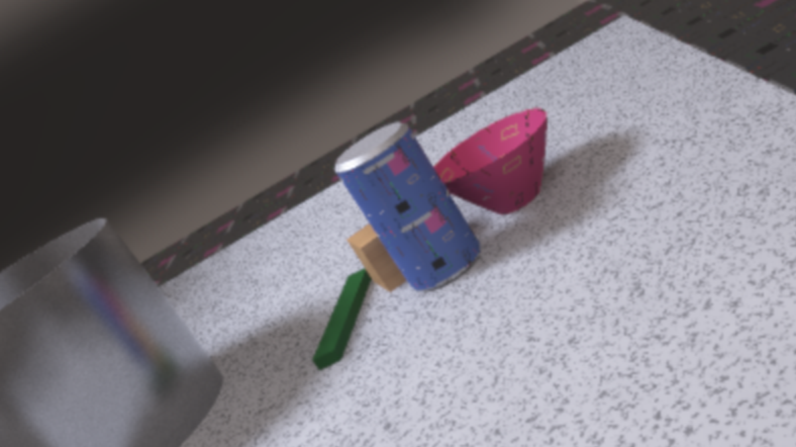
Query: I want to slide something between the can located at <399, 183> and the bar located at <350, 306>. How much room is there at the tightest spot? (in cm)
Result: 5.4
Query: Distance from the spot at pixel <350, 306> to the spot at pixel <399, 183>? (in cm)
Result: 13.2
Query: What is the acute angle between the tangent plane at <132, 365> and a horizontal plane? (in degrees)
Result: 89
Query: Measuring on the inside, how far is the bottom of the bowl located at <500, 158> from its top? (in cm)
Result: 5.6
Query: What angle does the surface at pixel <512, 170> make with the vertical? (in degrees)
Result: 31
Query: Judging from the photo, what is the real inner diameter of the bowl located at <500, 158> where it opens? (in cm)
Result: 11.1
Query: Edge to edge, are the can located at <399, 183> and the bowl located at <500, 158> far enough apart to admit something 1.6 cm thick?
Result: Nope.
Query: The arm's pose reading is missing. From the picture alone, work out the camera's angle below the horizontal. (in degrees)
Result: 16
